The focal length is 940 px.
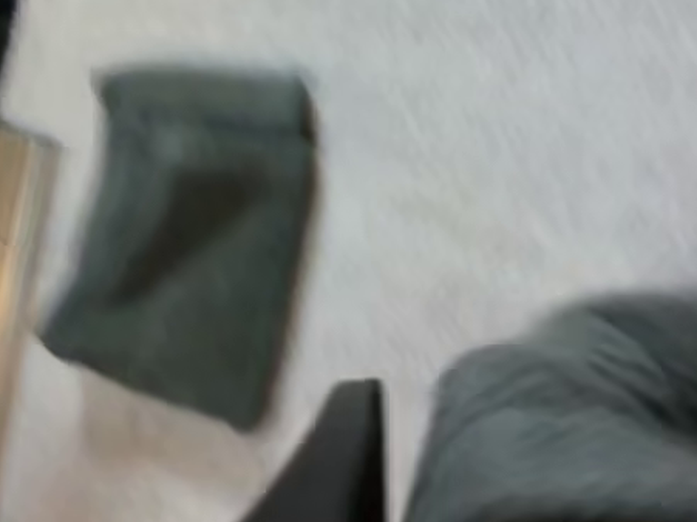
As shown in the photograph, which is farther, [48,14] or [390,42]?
[48,14]

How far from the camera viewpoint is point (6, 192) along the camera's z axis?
582mm

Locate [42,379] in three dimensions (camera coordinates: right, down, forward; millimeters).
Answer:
(-184, 71, 578)

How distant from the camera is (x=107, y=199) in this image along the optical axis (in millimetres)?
501

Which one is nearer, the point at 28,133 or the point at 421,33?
the point at 421,33

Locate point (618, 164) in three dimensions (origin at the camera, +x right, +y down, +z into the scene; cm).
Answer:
(9.7, -3.5, 33.5)

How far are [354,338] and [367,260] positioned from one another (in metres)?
0.035

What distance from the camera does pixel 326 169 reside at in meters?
0.421

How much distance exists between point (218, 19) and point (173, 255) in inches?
4.91

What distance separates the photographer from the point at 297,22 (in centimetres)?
44.3

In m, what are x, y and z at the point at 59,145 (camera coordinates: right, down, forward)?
(-0.173, -0.069, 0.569)

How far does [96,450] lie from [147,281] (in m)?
0.127

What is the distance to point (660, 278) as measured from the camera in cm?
32.4

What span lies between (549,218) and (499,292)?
36 mm

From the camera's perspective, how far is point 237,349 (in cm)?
43.7

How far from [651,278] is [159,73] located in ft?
0.942

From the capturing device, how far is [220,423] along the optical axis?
1.542ft

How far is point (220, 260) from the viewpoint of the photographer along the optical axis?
0.440 metres

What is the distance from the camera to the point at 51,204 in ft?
1.863

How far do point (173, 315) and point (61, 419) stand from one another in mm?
151
